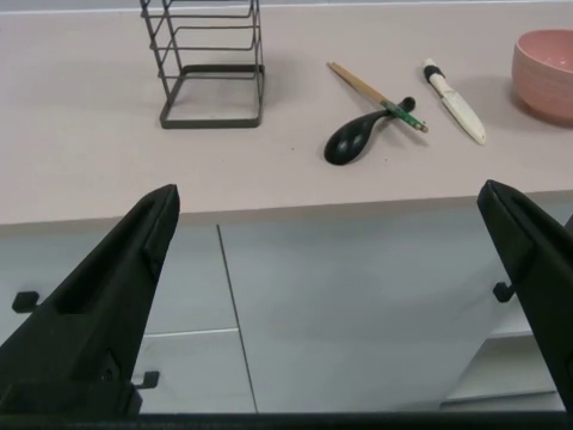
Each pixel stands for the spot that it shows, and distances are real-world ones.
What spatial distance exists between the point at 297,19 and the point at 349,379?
67.1 cm

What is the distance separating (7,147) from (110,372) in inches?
18.06

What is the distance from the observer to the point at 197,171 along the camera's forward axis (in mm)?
393

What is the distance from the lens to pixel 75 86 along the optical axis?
0.545m

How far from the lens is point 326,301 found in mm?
483

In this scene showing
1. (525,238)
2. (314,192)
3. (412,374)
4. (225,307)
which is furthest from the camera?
(412,374)

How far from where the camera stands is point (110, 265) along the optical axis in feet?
0.312

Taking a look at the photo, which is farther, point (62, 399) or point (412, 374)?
point (412, 374)

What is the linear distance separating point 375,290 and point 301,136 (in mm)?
208

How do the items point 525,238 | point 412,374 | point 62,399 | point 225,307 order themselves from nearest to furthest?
point 62,399 → point 525,238 → point 225,307 → point 412,374

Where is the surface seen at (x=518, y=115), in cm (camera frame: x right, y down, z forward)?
(28.6, -12.3, 46.5)

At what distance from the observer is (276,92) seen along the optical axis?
51.7 cm

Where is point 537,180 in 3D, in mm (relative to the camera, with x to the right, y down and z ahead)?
(248, -34, 371)

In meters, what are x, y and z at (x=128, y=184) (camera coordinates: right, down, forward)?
(-0.153, -0.029, 0.382)

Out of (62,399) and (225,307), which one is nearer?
(62,399)

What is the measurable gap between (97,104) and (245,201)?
28.2 cm

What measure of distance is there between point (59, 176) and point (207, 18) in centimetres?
49.2

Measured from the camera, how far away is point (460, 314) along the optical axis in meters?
0.534

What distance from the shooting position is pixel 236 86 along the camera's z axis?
0.526 m

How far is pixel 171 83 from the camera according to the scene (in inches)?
21.20

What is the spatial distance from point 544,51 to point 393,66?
19.8cm

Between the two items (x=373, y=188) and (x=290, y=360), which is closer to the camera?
(x=373, y=188)

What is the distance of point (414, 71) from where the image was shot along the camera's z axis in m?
0.564
